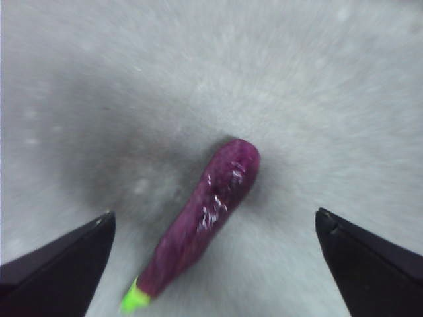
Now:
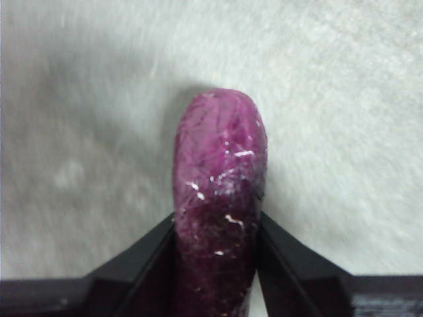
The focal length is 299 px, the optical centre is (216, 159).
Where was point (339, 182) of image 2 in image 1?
[280, 177]
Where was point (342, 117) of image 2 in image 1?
[279, 142]
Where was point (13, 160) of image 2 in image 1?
[112, 186]
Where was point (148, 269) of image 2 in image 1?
on the gripper
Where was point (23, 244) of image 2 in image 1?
[120, 228]
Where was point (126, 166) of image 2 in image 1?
[168, 182]
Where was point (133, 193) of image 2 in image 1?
[173, 195]
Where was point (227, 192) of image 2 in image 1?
[207, 183]
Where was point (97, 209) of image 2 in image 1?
[155, 206]
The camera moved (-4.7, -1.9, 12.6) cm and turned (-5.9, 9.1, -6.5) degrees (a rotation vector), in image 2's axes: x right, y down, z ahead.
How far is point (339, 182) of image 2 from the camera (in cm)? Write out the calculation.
Match in image 1: (280, 177)
Lens distortion: small
Corrected for the turn = (280, 177) rotated by (5.9, -9.1, 6.5) degrees = (231, 150)
Disparity in x = 231 - 339 = -108 px
Pixels from centre = 231 - 216 = 15 px
Depth = (focal length · move right - pixels from centre · move ahead) / disparity = (299 · (-4.7) - 15 · 12.6) / (-108) = (-1405.3 - 189) / (-108) = -1594.3 / (-108) = 14.8 cm
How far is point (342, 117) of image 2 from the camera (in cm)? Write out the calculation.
Match in image 1: (279, 142)
Lens distortion: small
Corrected for the turn = (279, 142) rotated by (5.9, -9.1, 6.5) degrees = (234, 116)
Disparity in x = 234 - 342 = -108 px
Pixels from centre = 234 - 216 = 18 px
Depth = (focal length · move right - pixels from centre · move ahead) / disparity = (299 · (-4.7) - 18 · 12.6) / (-108) = (-1405.3 - 226.8) / (-108) = -1632.1 / (-108) = 15.1 cm
